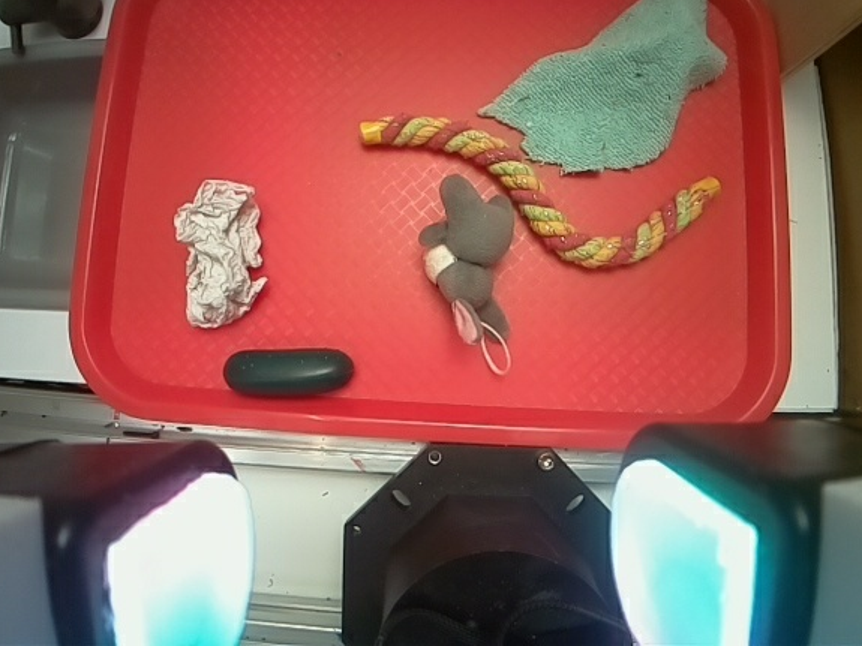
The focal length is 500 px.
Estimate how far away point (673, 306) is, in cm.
28.1
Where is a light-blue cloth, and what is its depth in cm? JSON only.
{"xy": [618, 84], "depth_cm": 28.6}
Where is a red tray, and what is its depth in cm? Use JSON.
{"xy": [438, 423], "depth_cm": 27.0}
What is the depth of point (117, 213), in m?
0.294
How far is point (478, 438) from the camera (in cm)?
26.7
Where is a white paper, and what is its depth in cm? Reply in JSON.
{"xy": [221, 255], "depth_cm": 25.4}
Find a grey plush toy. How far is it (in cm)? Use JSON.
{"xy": [468, 248], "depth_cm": 25.5}
